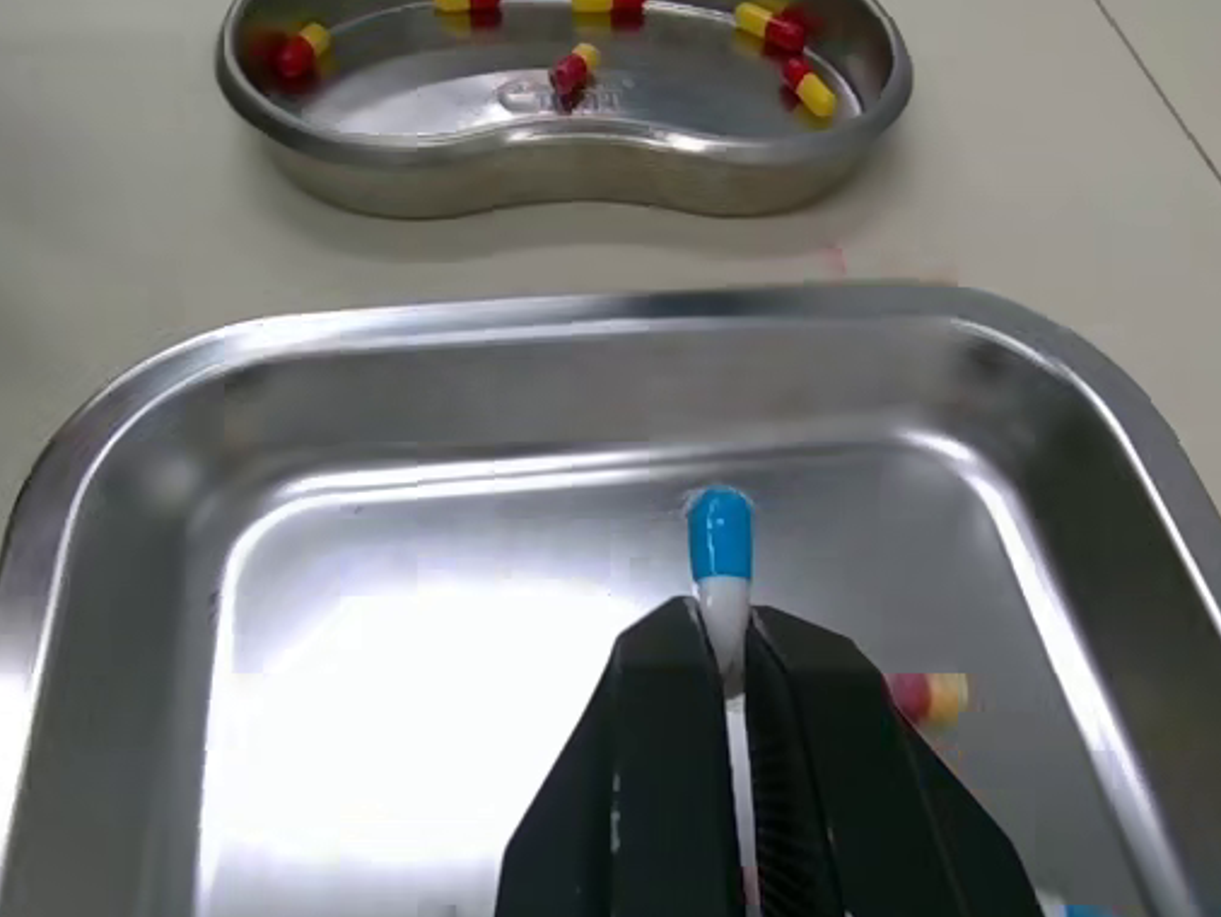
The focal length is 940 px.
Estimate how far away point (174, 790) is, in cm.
15.3
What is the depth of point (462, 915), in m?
0.151
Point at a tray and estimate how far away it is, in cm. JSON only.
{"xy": [437, 88], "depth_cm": 26.9}
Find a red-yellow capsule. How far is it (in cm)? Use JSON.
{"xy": [754, 20], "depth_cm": 28.5}
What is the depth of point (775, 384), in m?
0.201
